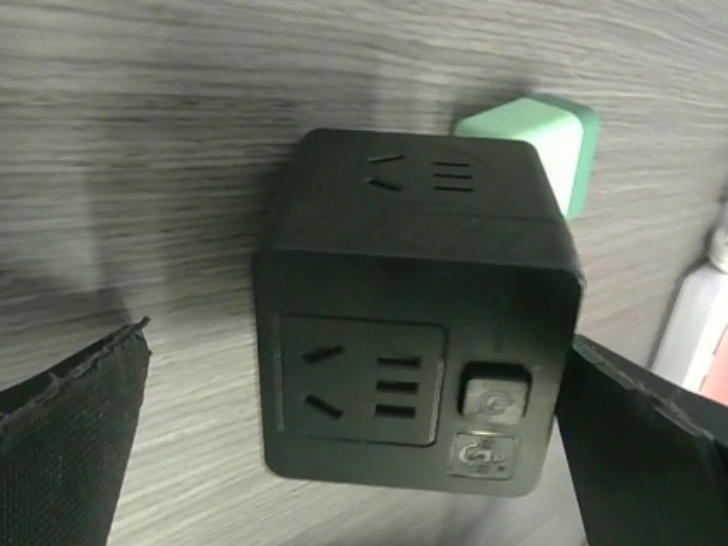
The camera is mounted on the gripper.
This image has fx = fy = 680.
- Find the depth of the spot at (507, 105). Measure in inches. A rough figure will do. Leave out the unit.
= 8
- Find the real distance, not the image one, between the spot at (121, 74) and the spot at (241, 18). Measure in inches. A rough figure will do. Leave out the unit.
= 1
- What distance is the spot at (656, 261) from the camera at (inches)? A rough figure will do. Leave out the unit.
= 16
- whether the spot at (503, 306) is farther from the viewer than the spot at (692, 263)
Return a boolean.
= False
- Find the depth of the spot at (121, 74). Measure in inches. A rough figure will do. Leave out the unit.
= 5
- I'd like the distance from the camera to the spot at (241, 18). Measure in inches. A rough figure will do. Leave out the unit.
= 6
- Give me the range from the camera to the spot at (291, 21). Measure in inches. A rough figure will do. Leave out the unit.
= 6
